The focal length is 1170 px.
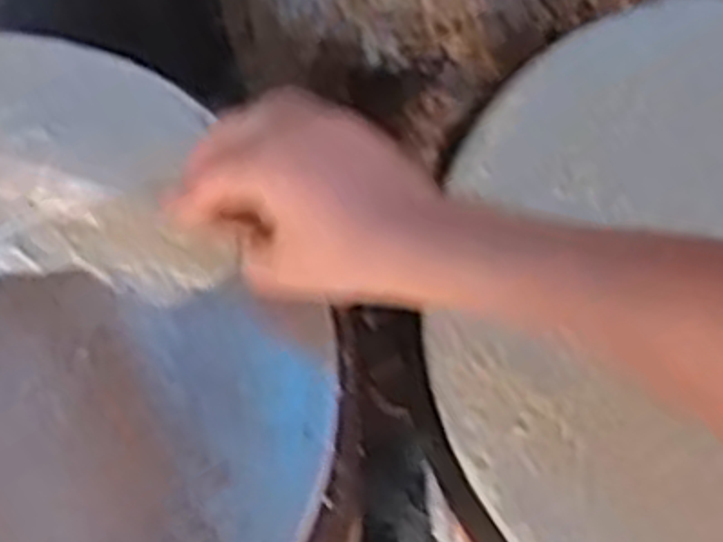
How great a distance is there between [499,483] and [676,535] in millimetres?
88

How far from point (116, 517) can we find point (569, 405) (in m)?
0.22

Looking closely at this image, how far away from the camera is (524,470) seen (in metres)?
0.56

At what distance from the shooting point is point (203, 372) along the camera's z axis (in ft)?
1.85

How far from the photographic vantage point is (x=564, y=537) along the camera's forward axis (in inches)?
21.64

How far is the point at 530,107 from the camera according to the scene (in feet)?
2.08

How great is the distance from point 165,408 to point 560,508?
19.5 centimetres

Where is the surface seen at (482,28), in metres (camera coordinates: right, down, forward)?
(0.077, -0.151, 0.755)

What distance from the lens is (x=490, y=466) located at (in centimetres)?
56.3

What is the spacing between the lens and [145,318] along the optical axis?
1.893 feet

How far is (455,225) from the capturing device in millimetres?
486

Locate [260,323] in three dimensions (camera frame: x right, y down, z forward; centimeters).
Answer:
(-4.9, 2.7, 57.2)

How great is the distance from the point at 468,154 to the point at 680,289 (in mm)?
215

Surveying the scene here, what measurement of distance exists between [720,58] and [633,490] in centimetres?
24.2

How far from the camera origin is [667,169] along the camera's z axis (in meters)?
0.63

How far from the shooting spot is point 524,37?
0.77 m

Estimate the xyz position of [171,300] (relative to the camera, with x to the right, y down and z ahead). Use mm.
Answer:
(-93, 15, 581)
